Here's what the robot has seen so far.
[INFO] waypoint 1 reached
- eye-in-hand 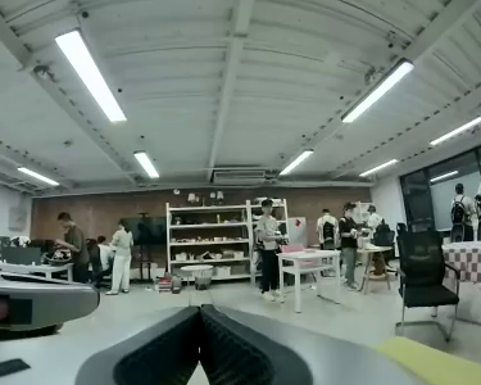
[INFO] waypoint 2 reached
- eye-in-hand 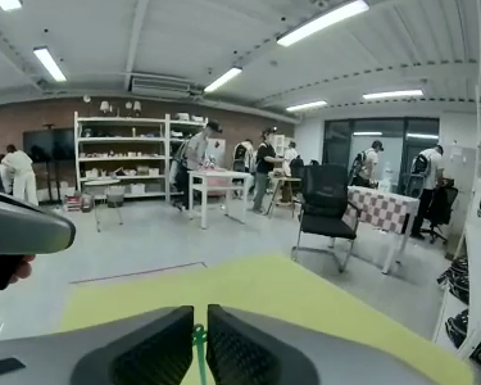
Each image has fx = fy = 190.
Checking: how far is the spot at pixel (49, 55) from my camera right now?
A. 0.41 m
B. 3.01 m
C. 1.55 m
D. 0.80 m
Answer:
C
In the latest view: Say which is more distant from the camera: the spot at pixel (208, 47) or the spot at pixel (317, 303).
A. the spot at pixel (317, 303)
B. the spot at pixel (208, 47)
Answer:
B
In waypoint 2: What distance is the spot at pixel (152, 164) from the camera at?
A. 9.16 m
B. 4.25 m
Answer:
B
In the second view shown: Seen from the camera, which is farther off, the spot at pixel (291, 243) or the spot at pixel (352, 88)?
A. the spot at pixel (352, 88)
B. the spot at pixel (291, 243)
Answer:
A
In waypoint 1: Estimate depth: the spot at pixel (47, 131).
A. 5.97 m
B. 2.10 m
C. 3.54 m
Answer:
B
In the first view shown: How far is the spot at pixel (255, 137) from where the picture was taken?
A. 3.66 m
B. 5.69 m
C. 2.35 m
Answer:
A
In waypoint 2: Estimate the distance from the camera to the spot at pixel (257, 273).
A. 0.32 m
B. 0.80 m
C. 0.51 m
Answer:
C
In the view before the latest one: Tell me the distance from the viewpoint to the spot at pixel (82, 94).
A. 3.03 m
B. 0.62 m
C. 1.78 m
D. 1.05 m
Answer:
C
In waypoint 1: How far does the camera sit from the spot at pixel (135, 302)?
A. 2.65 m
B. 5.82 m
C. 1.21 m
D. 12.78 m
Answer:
A
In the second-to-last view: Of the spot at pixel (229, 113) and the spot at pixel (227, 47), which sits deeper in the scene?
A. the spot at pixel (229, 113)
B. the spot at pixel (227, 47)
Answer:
A
